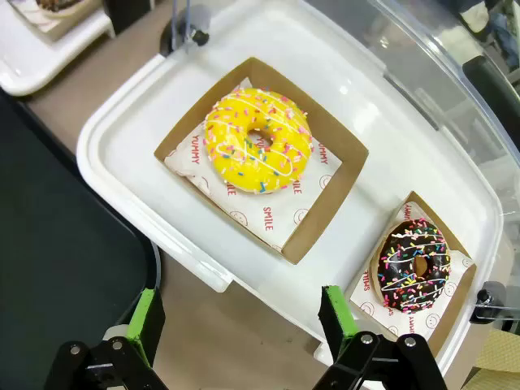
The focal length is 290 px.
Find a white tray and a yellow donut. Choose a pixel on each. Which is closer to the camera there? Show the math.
White tray: at (309, 49), depth ≈ 30.5 cm
Yellow donut: at (255, 170), depth ≈ 22.5 cm
Depths: 22.5 < 30.5
Closer: yellow donut
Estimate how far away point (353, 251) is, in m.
0.274
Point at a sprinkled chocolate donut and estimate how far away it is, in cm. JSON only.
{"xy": [409, 292], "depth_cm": 23.9}
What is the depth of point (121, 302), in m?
0.221
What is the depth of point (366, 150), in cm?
25.5
